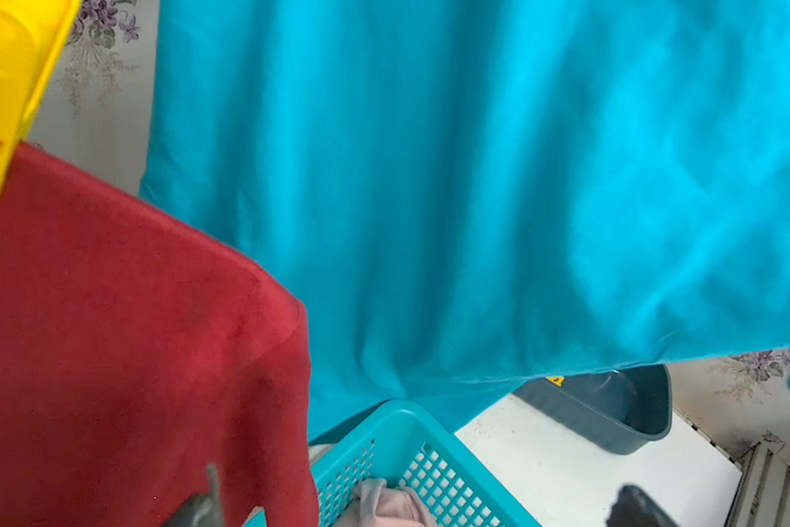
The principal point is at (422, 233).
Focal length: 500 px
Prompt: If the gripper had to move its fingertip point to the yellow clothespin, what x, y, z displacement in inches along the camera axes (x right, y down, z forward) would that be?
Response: (-3.1, -3.5, 0.1)

